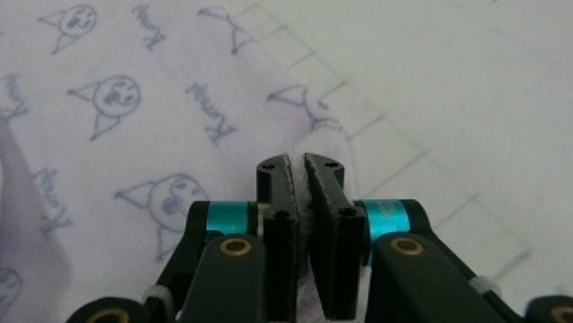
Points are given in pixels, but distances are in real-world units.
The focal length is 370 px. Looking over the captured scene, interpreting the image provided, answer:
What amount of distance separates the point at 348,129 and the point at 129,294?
0.084 meters

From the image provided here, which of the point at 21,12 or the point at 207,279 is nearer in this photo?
the point at 207,279

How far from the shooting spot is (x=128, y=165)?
12.4 cm

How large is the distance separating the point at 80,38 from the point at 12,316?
0.129 m

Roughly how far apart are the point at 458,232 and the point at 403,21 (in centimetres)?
9.0

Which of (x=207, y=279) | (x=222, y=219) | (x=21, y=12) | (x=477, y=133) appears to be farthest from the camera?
(x=21, y=12)

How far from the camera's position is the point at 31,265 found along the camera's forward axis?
0.333 ft

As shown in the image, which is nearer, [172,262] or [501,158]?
[172,262]

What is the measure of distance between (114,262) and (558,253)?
125mm

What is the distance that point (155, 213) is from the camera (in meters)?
0.108

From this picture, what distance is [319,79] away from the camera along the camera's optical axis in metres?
0.144

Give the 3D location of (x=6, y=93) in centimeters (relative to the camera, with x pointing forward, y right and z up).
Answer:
(15.8, -12.6, 3.1)

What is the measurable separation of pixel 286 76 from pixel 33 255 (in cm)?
9.9

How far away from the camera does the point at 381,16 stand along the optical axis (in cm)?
16.0

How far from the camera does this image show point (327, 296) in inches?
3.16

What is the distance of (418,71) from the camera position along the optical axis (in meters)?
0.145

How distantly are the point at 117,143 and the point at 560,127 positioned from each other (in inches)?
5.95

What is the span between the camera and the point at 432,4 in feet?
0.530

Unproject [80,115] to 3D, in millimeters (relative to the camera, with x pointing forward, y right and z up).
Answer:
(146, -84, 19)

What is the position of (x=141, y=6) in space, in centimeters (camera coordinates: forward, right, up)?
(17.3, -6.8, 7.3)

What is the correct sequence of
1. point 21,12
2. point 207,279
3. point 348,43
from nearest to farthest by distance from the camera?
point 207,279 → point 348,43 → point 21,12

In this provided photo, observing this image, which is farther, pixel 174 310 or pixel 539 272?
pixel 539 272

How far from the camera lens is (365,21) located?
0.159 m
